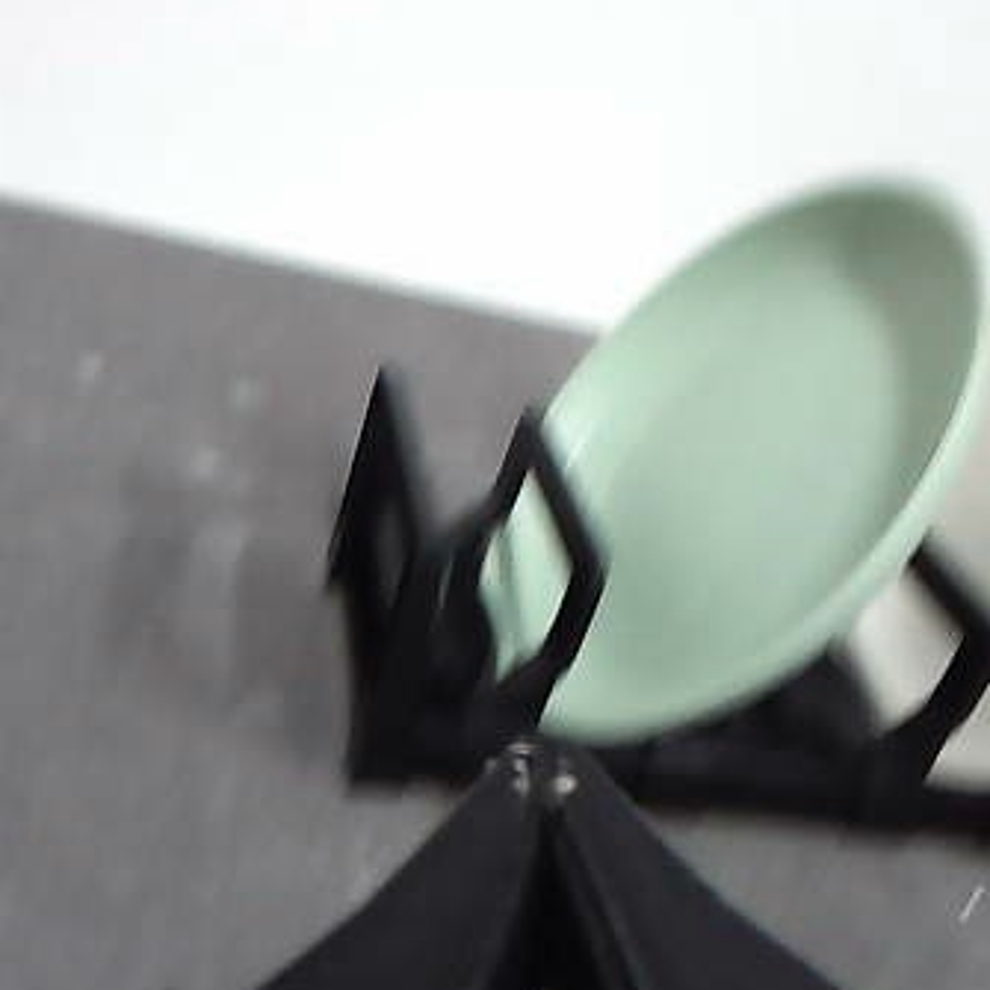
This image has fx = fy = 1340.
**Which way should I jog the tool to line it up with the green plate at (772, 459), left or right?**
Right

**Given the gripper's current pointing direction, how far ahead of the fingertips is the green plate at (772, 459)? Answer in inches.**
11.5 inches

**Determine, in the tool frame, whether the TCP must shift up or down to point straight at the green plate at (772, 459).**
Down

